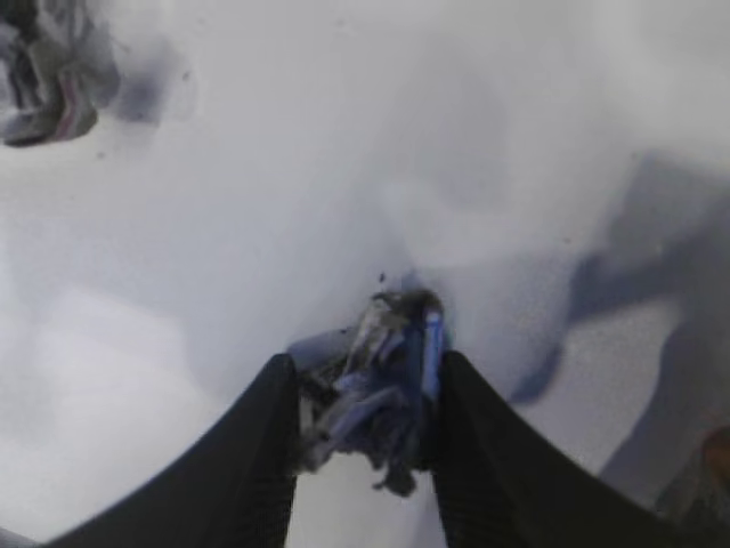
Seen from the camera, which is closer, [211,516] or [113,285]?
[211,516]

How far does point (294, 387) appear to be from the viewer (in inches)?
4.32

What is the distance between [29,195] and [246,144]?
4.6 cm

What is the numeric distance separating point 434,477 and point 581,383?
0.123 feet

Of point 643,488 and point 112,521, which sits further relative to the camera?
point 643,488

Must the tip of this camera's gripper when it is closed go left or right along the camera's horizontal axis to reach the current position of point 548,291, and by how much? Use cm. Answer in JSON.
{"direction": "right", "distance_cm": 3.9}

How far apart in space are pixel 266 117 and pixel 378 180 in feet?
0.082

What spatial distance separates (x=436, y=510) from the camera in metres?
0.131

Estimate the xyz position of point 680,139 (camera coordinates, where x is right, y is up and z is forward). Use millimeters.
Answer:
(60, 21, 107)

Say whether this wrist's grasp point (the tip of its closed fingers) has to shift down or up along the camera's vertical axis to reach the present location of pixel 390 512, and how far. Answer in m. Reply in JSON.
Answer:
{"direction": "down", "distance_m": 0.035}

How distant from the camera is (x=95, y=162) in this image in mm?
111

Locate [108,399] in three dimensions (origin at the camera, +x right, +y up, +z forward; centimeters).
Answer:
(-5.7, -3.3, 12.5)

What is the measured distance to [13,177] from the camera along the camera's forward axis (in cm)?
11.3

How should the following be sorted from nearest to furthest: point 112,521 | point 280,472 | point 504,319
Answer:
point 112,521 < point 280,472 < point 504,319

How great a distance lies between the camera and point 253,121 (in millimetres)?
108

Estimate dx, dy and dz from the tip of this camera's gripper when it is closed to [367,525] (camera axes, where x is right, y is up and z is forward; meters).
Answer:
(0.001, -0.039, 0.011)

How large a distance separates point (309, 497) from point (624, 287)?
3.31 inches

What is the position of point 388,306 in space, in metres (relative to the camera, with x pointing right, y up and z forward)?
(0.004, -0.011, 0.115)

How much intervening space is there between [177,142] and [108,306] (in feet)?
0.127

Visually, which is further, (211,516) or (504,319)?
(504,319)

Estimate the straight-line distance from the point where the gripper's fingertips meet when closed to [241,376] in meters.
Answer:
0.027

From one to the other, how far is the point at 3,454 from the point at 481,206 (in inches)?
4.80

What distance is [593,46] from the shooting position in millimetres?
103

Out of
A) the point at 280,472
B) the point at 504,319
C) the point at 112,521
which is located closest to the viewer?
the point at 112,521

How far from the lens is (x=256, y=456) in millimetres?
80

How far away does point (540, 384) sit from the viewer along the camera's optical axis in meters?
0.122

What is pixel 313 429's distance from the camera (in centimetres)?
11.1
